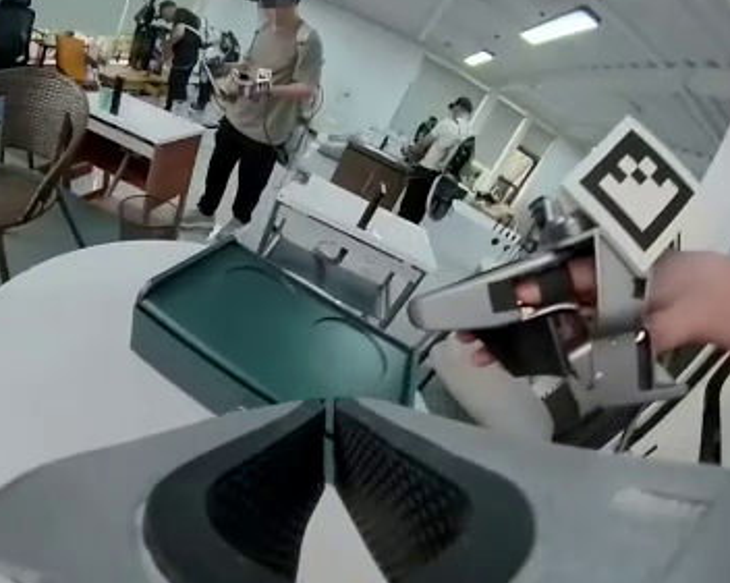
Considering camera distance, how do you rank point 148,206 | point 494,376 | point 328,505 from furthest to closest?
point 148,206 → point 494,376 → point 328,505

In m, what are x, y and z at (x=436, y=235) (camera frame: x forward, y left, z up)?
(3.792, -0.892, 0.681)

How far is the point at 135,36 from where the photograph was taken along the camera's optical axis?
8.968 ft

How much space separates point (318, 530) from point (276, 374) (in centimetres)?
13.6

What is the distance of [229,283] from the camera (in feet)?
0.97

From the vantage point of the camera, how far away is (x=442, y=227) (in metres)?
3.76

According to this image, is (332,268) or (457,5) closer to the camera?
(332,268)

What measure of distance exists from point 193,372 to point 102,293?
155 millimetres

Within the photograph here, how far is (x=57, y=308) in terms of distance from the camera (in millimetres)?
229

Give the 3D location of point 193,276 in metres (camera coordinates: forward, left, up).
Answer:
(0.272, 0.162, 0.011)

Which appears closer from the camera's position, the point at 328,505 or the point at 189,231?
the point at 328,505

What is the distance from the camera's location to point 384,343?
1.149ft

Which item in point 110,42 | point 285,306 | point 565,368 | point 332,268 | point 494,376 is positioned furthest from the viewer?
point 110,42

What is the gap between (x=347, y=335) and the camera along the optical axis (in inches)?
13.02

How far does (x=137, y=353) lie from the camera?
0.26 metres

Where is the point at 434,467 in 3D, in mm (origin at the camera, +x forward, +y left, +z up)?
(71, -17, -42)

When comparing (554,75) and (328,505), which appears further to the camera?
(554,75)

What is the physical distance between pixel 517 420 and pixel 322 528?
0.81m

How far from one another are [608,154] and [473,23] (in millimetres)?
4922

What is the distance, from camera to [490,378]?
969mm

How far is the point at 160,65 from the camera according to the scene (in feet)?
10.45

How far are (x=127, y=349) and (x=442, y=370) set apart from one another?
792 millimetres

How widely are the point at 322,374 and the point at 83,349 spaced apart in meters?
0.22
